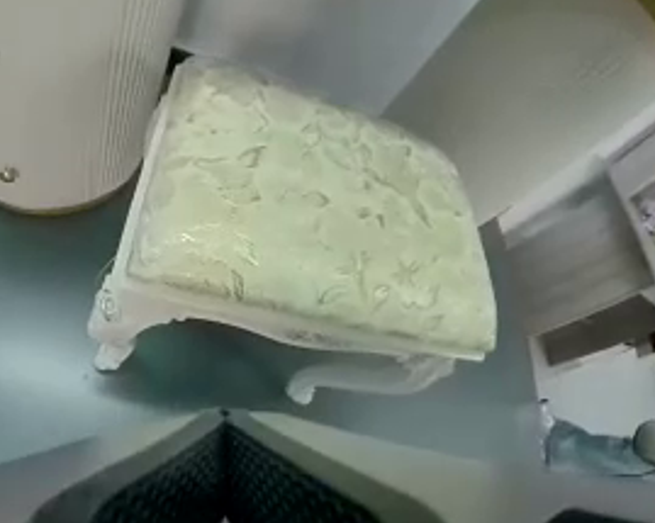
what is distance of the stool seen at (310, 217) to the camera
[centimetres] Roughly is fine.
26 cm
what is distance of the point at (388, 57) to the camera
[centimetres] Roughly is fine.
80 cm
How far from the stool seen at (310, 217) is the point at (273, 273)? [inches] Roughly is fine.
2 in
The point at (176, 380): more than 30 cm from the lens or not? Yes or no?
yes
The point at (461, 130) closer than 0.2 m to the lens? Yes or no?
no
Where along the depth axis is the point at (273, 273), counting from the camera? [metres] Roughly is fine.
0.23 m
